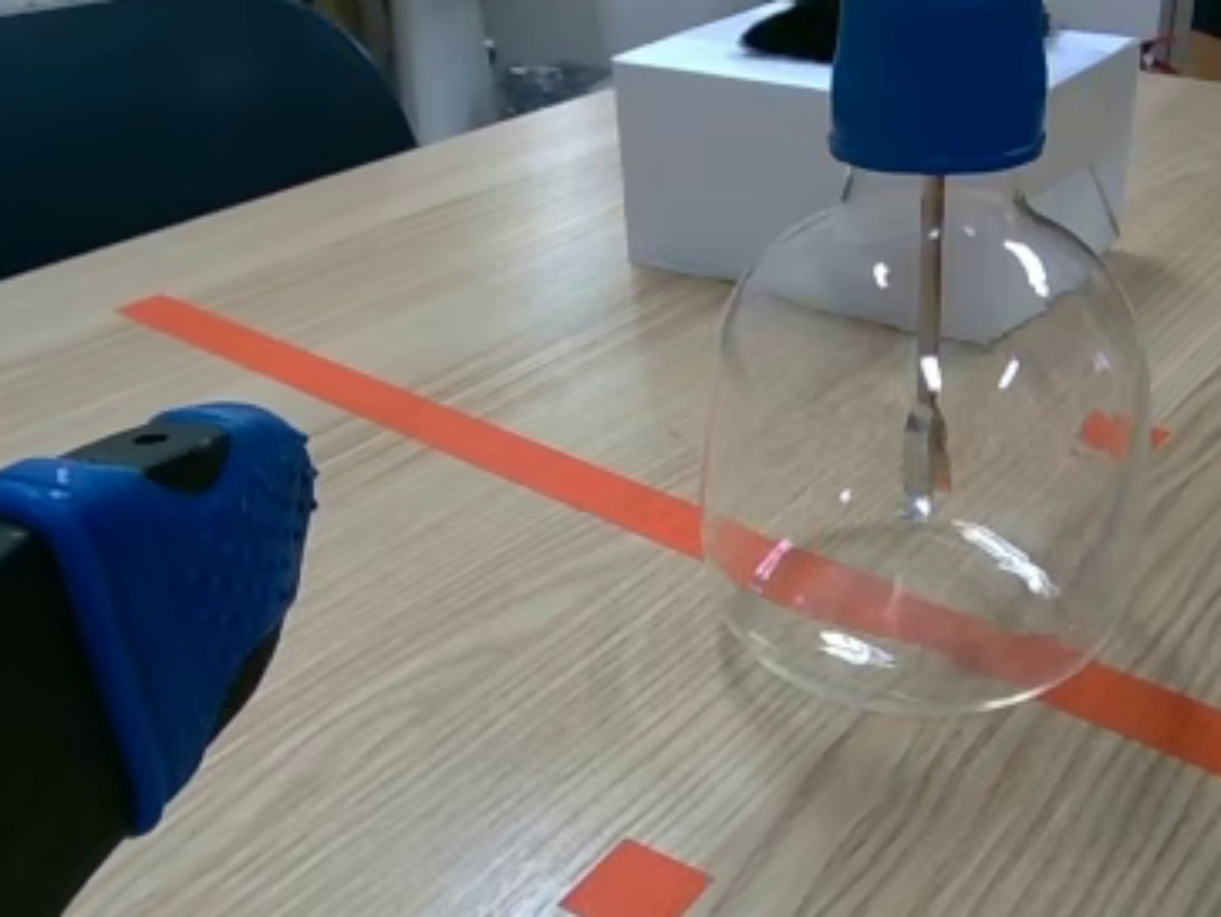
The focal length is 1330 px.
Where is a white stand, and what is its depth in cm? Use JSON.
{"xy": [440, 21], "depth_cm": 240.8}
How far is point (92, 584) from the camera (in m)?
0.09
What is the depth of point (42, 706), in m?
0.08
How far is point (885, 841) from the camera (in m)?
0.25
